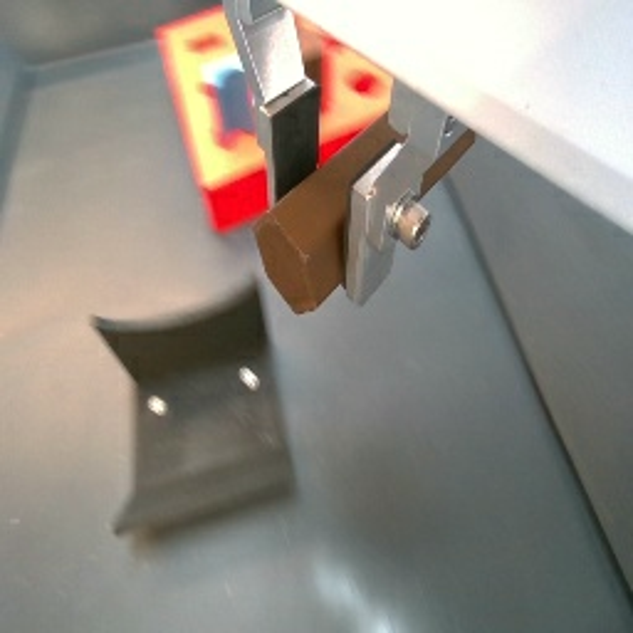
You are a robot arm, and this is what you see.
Question: Does the camera see the spot at (100,302) at a greater distance than the spot at (16,562)? Yes or no?
Answer: Yes.

Question: So how far away from us is the spot at (114,587) in this picture? (in m) No need to be exact.
Answer: The depth is 0.27 meters.

Question: Find the distance between the spot at (67,152) and the camera. (in m) No need to be exact.
Answer: 0.46 meters or so.

Question: Let me know whether the spot at (305,513) is farther from the camera than 0.6 meters. Yes or no?
Answer: No.

